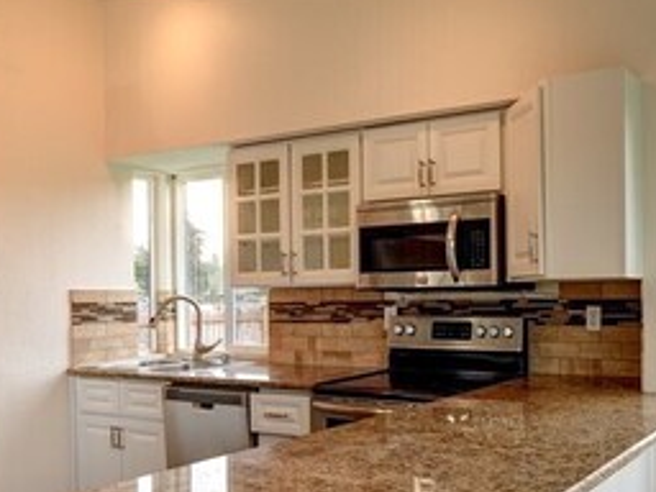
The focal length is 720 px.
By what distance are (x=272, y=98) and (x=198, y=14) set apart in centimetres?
70

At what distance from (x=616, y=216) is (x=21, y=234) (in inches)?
119

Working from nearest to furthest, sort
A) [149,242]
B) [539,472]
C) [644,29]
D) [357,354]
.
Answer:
[539,472] → [644,29] → [357,354] → [149,242]

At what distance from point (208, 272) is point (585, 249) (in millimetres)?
2789

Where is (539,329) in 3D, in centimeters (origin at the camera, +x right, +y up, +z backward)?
(92, -36, -295)

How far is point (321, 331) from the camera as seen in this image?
3942mm

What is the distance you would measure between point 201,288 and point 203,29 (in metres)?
1.57

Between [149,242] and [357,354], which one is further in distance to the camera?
[149,242]

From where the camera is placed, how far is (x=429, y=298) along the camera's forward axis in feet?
11.1

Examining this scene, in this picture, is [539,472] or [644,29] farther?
[644,29]

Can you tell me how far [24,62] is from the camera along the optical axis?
4203 mm

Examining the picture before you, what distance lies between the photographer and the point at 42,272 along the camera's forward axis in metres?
4.22

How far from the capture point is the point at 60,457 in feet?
13.7

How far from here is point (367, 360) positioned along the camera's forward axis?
368 centimetres

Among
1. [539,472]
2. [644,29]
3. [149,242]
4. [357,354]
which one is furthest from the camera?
[149,242]

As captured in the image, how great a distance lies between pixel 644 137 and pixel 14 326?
322 cm

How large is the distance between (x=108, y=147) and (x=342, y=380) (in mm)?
2161

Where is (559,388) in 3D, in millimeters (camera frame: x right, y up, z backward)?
(891, -546, -2594)

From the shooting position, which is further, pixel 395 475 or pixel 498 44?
pixel 498 44

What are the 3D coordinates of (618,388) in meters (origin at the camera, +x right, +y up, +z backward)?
(1.13, -0.55, -2.58)

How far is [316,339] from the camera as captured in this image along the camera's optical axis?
3.96m

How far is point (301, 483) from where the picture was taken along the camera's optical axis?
4.60 ft

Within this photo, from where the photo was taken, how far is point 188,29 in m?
4.18
